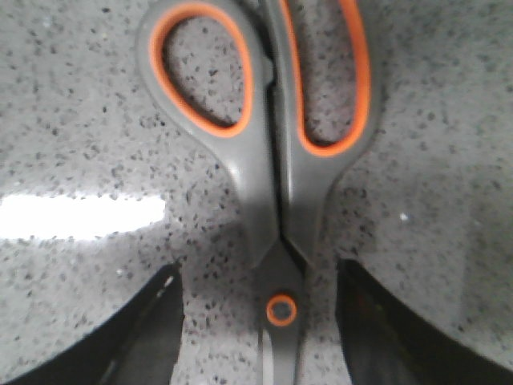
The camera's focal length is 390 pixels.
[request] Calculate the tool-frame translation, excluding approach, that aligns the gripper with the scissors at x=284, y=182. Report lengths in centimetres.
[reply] 0.8cm right, 2.5cm up
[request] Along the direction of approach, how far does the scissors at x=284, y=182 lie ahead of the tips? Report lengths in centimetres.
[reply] 2.4cm
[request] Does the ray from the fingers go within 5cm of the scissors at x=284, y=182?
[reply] yes
